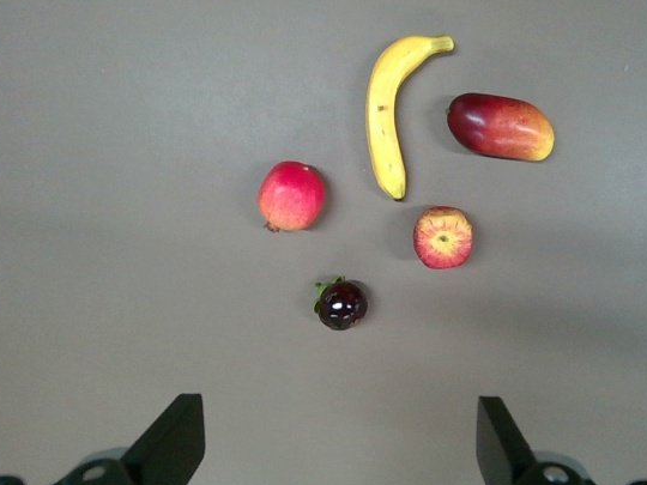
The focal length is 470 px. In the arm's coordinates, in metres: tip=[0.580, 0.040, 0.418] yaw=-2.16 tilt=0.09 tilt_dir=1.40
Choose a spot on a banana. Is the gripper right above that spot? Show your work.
Banana: at (406, 54)
Spot straight below the gripper: (387, 252)
Offset right in the image ≈ 0.027 m
Offset up in the image ≈ 0.226 m
Image right, in the arm's axes = (cos(yaw), sin(yaw)) = (cos(-2.16), sin(-2.16)) = (-0.556, -0.831)
Image up, in the arm's axes = (-sin(yaw), cos(yaw)) = (0.831, -0.556)
Move = offset right × image right + offset up × image up = 0.027 × (-0.556, -0.831) + 0.226 × (0.831, -0.556) = (0.173, -0.148) m
Goal = tip + move = (0.580, 0.040) + (0.173, -0.148) = (0.753, -0.108) m
Length of the move = √(0.173² + (-0.148)²) = 0.228 m
Lined up (within 0.02 m)? 0.228 ≥ 0.02, so no
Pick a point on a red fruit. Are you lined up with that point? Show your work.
Red fruit: at (291, 192)
Spot straight below the gripper: (387, 252)
Offset right in the image ≈ -0.101 m
Offset up in the image ≈ 0.078 m
Image right, in the arm's axes = (cos(yaw), sin(yaw)) = (cos(-2.16), sin(-2.16)) = (-0.556, -0.831)
Image up, in the arm's axes = (-sin(yaw), cos(yaw)) = (0.831, -0.556)
Move = offset right × image right + offset up × image up = -0.101 × (-0.556, -0.831) + 0.078 × (0.831, -0.556) = (0.121, 0.041) m
Goal = tip + move = (0.580, 0.040) + (0.121, 0.041) = (0.701, 0.081) m
Length of the move = √(0.121² + 0.041²) = 0.128 m
Lined up (within 0.02 m)? 0.128 ≥ 0.02, so no
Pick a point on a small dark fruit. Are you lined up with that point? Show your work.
Small dark fruit: at (343, 302)
Spot straight below the gripper: (387, 252)
Offset right in the image ≈ -0.052 m
Offset up in the image ≈ -0.052 m
Image right, in the arm's axes = (cos(yaw), sin(yaw)) = (cos(-2.16), sin(-2.16)) = (-0.556, -0.831)
Image up, in the arm's axes = (-sin(yaw), cos(yaw)) = (0.831, -0.556)
Move = offset right × image right + offset up × image up = -0.052 × (-0.556, -0.831) + (-0.052) × (0.831, -0.556) = (-0.014, 0.072) m
Goal = tip + move = (0.580, 0.040) + (-0.014, 0.072) = (0.566, 0.112) m
Length of the move = √((-0.014)² + 0.072²) = 0.073 m
Lined up (within 0.02 m)? 0.073 ≥ 0.02, so no
